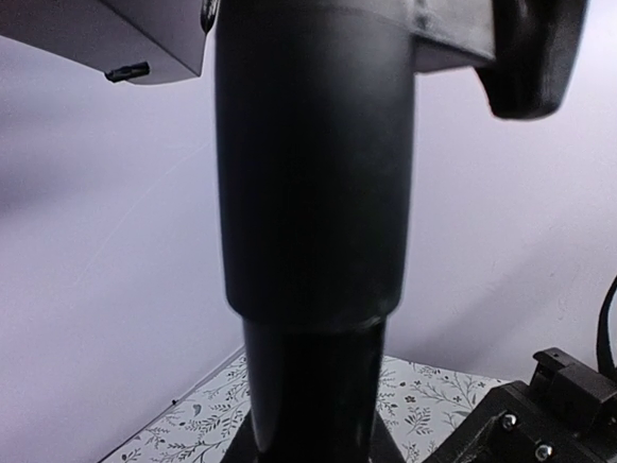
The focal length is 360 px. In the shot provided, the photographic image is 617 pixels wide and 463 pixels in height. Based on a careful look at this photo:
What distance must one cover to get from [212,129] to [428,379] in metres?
0.546

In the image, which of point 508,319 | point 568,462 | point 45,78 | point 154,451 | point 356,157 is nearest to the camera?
point 356,157

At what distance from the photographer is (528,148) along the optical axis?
1.606 feet

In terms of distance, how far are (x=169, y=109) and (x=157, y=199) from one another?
0.123m

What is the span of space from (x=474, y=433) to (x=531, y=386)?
0.040m

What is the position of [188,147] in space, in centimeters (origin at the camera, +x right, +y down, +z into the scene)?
(-17.4, -12.1, 49.4)

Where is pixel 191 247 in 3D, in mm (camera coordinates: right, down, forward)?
(-178, 25, 533)

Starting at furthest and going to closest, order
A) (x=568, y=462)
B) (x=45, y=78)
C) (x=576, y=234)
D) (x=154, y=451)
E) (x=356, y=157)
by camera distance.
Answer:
1. (x=576, y=234)
2. (x=154, y=451)
3. (x=45, y=78)
4. (x=568, y=462)
5. (x=356, y=157)

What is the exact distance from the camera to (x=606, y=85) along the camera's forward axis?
1.330 feet

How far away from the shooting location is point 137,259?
0.440m

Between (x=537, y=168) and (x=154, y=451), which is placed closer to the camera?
(x=154, y=451)

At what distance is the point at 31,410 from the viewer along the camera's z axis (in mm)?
296

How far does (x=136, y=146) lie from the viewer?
0.412 meters

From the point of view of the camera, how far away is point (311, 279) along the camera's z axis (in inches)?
1.65

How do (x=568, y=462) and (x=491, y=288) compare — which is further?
(x=491, y=288)

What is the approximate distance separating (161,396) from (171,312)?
5.50 inches

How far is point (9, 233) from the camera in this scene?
276 mm

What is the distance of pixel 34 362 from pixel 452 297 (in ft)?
2.089

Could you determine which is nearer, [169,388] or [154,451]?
[154,451]

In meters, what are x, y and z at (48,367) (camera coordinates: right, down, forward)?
(-0.298, 0.158, 0.322)

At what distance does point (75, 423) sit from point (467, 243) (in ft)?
2.118

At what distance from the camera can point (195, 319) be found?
0.557 meters

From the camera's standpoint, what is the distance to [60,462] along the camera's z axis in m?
0.321
